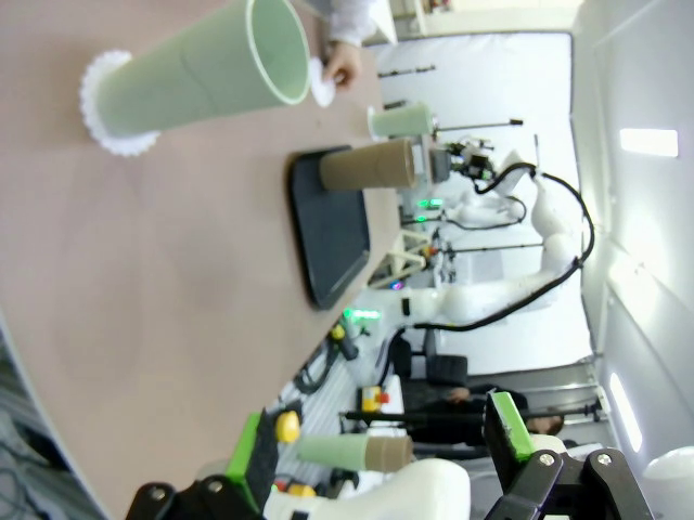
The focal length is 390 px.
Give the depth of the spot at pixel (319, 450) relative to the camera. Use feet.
3.1 ft.
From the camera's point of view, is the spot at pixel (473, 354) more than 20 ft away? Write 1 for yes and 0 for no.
0
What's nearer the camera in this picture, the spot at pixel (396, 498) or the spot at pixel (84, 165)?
The spot at pixel (84, 165).
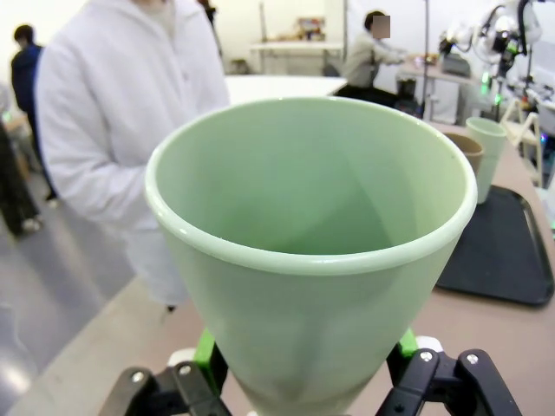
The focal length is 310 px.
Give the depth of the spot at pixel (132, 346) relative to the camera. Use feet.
4.2 ft.
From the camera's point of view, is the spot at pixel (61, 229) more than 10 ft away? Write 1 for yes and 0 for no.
0
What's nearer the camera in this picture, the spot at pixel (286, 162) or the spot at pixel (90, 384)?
The spot at pixel (286, 162).
